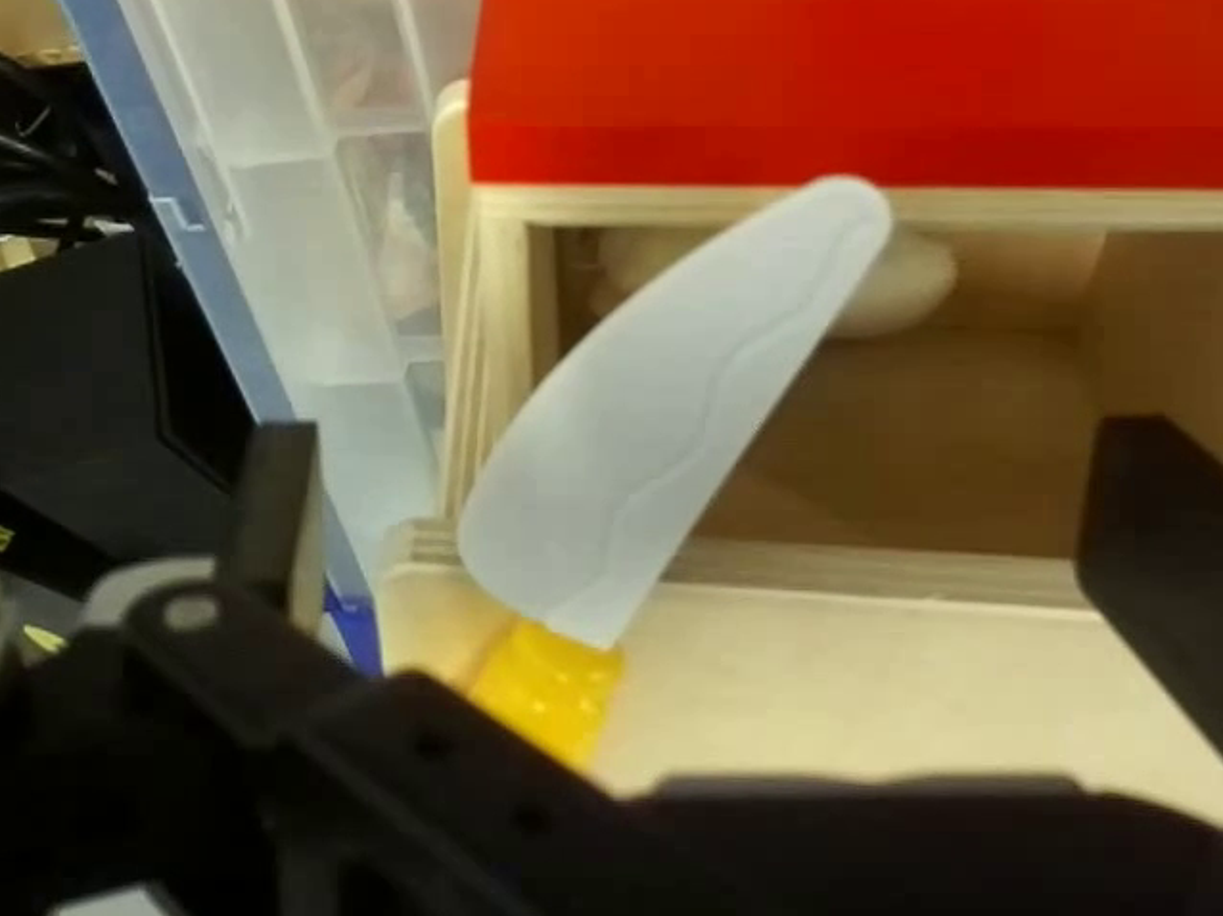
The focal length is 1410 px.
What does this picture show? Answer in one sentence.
A toy-like knife with a white blade and a yellow handle is between the dark jaws of a gripper, in front of an open wooden box with a red top, with a clear compartmented plastic case to the left.
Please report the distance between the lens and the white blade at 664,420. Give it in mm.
158 millimeters.
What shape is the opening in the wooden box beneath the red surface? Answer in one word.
Rectangular
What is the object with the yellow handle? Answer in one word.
Knife
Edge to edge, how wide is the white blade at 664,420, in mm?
22 millimeters.
